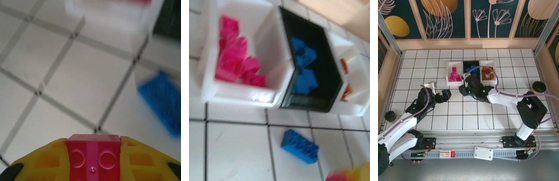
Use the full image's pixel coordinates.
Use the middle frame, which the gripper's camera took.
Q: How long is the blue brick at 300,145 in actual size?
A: 0.067 metres
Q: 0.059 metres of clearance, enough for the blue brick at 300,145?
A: Yep
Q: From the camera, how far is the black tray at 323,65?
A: 0.369 metres
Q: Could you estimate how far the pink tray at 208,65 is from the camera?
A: 0.205 metres
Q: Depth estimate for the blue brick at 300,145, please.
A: 0.284 metres
